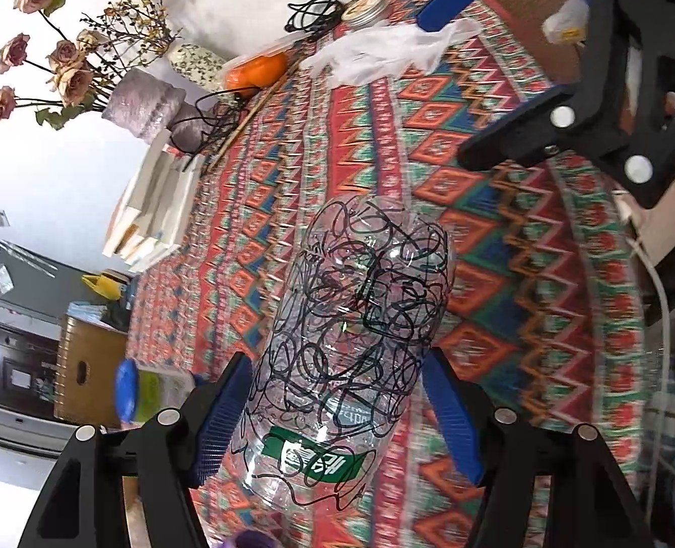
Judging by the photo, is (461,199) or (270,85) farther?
(270,85)

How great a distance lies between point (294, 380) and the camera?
3.70 inches

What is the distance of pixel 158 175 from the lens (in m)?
0.463

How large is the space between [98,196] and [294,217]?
1329 millimetres

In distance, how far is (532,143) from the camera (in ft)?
0.247

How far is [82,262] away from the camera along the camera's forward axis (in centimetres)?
194.4

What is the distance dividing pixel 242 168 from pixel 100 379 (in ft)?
3.195

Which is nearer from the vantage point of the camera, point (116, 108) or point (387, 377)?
point (387, 377)

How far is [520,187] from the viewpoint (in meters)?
0.154

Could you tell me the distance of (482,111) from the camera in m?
0.183

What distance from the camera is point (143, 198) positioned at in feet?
1.391

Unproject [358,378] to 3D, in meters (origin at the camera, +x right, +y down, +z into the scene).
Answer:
(0.007, 0.033, 0.093)

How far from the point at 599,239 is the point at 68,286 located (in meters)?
3.235

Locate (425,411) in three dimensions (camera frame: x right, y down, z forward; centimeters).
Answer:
(4.9, 7.6, 15.5)

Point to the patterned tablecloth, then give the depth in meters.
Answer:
(490, 251), 0.158 meters

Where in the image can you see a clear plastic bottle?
(354, 336)

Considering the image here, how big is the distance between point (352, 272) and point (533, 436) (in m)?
0.076

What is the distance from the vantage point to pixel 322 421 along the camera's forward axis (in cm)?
8.9

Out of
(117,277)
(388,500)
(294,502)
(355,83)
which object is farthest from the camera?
(117,277)
